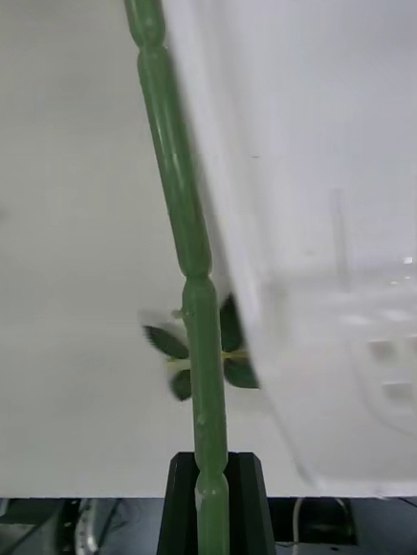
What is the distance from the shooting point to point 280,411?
0.329 meters

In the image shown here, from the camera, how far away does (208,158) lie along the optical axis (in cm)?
23.7

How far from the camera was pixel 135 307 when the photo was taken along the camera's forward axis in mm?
303

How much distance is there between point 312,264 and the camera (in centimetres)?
25.5

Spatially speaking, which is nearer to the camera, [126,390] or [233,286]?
[233,286]

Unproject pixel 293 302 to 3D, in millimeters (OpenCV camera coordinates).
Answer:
(61, 18, 271)

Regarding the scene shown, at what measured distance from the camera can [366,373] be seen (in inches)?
11.59

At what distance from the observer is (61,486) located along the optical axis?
0.441 m

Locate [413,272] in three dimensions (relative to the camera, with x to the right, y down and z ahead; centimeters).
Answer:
(13.4, -0.3, 24.4)

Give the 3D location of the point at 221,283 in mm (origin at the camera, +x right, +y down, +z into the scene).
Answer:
(9, 4, 277)

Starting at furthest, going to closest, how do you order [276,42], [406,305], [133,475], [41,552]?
1. [41,552]
2. [133,475]
3. [406,305]
4. [276,42]

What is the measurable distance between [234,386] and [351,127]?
0.717 ft

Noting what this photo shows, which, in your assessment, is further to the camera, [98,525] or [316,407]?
[98,525]

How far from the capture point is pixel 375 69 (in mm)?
198

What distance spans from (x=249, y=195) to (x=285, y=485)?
0.976 ft

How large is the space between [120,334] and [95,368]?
0.167ft

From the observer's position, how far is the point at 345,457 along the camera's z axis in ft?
1.120

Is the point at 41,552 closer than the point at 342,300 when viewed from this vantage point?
No

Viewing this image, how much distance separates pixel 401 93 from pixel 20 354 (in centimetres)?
36.1

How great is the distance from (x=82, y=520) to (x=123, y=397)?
0.445 meters

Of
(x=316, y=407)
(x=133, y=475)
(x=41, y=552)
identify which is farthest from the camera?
(x=41, y=552)

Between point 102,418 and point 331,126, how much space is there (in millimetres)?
328

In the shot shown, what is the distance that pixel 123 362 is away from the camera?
0.332m
